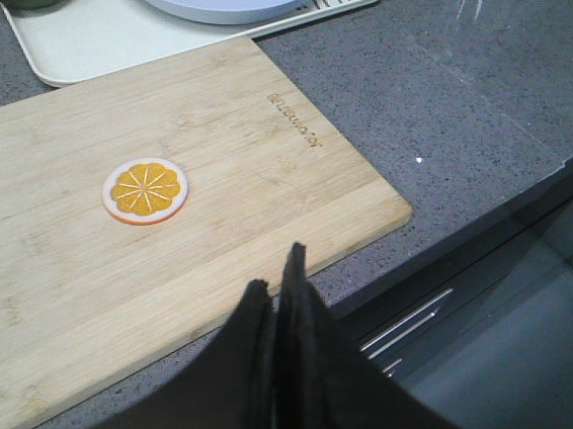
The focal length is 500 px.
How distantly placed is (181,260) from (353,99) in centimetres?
22.2

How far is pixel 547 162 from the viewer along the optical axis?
412 millimetres

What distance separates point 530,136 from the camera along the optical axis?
429 millimetres

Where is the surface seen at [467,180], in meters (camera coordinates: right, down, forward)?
(0.142, -0.027, 0.393)

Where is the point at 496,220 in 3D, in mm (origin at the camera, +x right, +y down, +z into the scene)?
(167, 4, 398)

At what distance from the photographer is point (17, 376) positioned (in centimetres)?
26.8

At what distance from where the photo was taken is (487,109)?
445mm

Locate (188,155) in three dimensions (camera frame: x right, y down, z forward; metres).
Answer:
(-0.073, -0.044, 0.368)

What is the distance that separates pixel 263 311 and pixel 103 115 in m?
0.33

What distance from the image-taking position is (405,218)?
0.35 m

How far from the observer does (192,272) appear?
1.026 feet

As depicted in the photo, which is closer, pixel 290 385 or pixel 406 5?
pixel 290 385

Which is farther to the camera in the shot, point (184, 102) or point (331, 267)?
point (184, 102)

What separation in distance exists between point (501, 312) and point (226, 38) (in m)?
1.02

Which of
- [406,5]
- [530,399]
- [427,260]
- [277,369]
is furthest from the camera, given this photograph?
[530,399]

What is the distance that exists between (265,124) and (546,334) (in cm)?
106.5

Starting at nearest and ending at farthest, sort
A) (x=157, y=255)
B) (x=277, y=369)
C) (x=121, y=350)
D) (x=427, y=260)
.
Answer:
(x=277, y=369), (x=121, y=350), (x=157, y=255), (x=427, y=260)

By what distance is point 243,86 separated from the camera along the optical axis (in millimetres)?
417

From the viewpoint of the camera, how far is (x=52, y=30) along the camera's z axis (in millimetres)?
460

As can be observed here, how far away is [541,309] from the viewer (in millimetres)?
1219

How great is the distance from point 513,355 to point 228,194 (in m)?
1.02

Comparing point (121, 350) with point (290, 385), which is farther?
point (121, 350)

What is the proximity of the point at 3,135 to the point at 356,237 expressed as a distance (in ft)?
0.87
